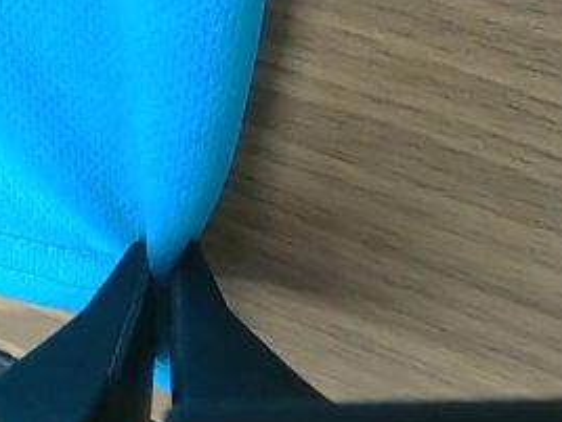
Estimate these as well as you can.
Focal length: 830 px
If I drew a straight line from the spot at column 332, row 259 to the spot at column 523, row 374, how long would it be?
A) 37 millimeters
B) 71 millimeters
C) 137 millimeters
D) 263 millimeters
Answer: A
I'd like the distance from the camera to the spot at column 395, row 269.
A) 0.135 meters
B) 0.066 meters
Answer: A
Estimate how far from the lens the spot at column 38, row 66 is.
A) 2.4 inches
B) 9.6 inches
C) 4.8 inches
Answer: C
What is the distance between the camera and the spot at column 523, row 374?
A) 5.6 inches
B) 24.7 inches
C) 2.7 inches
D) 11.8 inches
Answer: A
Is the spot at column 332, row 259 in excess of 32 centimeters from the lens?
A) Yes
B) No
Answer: B
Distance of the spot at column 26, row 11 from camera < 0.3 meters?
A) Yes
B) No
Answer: A
